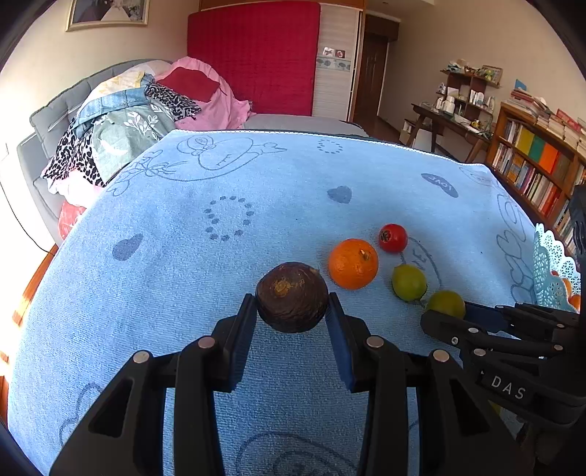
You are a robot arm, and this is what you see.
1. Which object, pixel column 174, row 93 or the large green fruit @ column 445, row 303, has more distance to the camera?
pixel column 174, row 93
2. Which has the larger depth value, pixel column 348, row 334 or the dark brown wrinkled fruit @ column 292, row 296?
the dark brown wrinkled fruit @ column 292, row 296
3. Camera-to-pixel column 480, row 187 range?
33.4 centimeters
